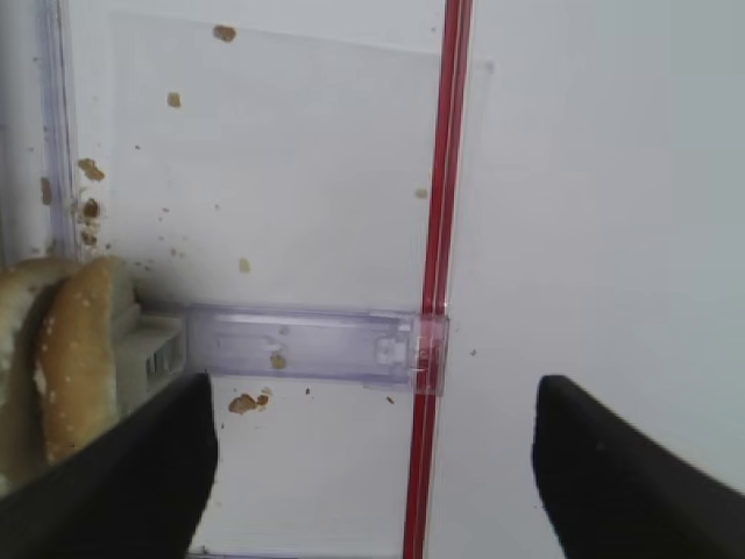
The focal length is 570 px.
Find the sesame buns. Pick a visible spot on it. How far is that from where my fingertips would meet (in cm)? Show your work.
Where the fingertips would meet: pixel (374, 419), depth: about 11.9 cm
Sesame buns: pixel (58, 349), depth: about 18.1 cm
Forward = object depth - fingertip depth = 18.1 - 11.9 = 6.2 cm
Right of the fingertips: about -10.0 cm
Down from the fingertips: about -0.5 cm
Distance = sqrt(forward^2 + right^2 + down^2) = sqrt(6.2^2 + (-10.0)^2 + (-0.5)^2) = 11.8 cm
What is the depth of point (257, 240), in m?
0.251
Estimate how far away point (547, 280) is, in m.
0.254
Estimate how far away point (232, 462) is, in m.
0.277
